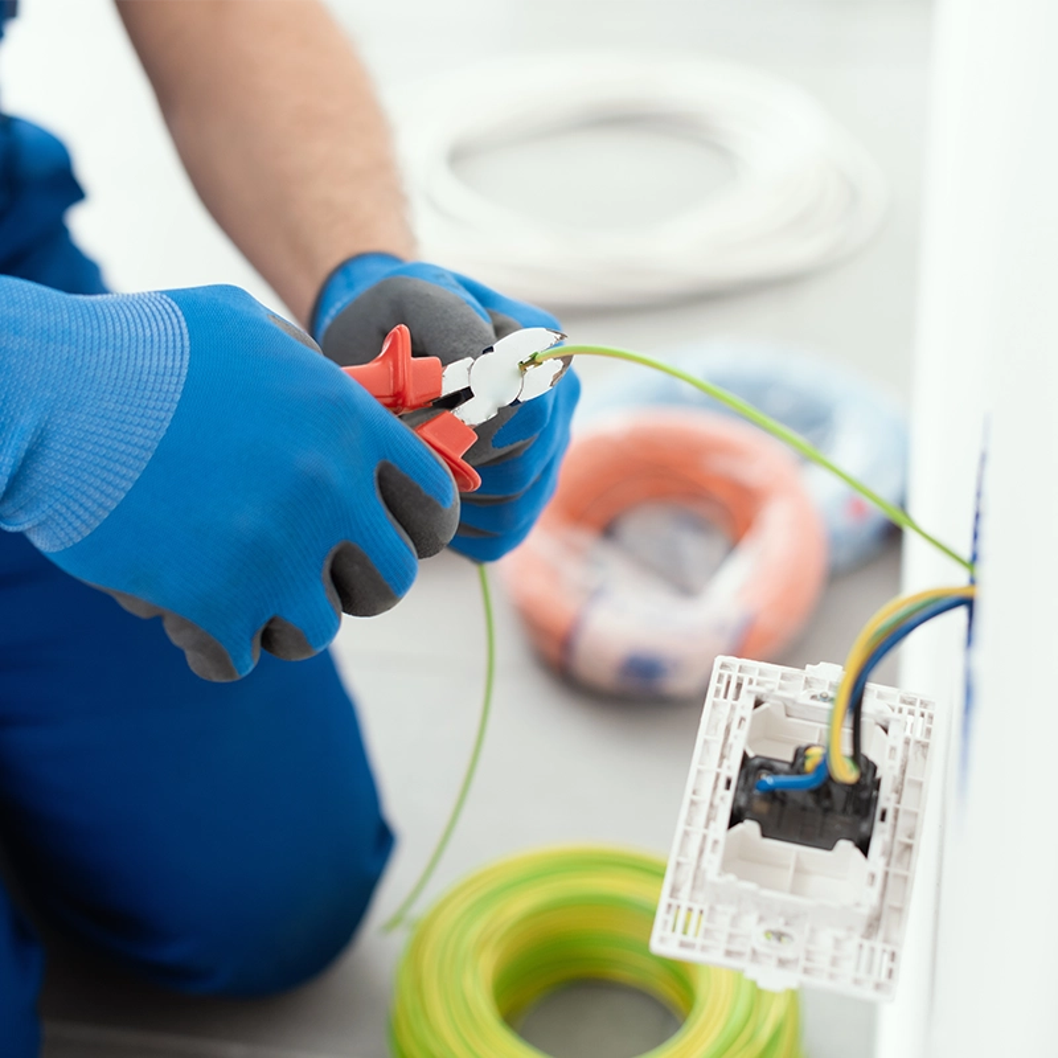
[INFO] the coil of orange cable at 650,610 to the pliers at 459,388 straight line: 44.7 centimeters
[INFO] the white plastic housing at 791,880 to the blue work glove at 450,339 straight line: 25.6 centimeters
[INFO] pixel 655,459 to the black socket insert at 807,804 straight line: 65.7 centimeters
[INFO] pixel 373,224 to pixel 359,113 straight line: 9.4 centimeters
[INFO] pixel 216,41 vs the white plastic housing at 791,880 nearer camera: the white plastic housing at 791,880
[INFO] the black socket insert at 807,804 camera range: 63.4 centimeters
